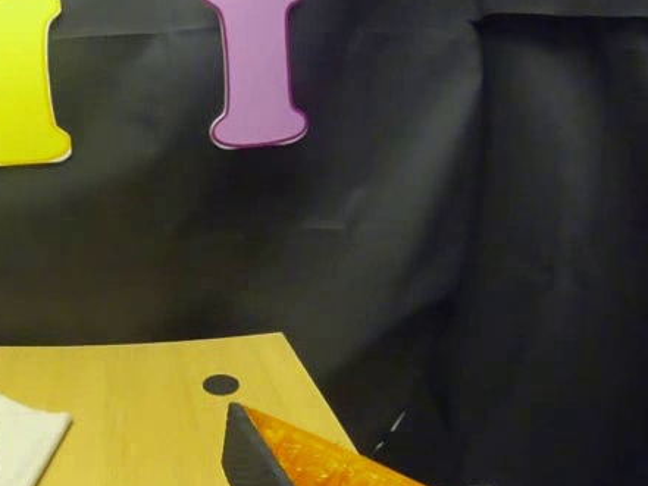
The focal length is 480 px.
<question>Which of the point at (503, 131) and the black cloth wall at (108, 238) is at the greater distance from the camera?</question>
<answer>The point at (503, 131).</answer>
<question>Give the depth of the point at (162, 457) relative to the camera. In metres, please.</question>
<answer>Roughly 0.49 metres.</answer>
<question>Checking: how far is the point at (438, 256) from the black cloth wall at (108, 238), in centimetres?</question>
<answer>Roughly 60 centimetres.</answer>
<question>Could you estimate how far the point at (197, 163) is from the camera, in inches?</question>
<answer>Roughly 27 inches.</answer>
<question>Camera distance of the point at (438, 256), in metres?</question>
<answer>Roughly 0.90 metres.</answer>
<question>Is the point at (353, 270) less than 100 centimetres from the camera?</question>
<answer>Yep.</answer>
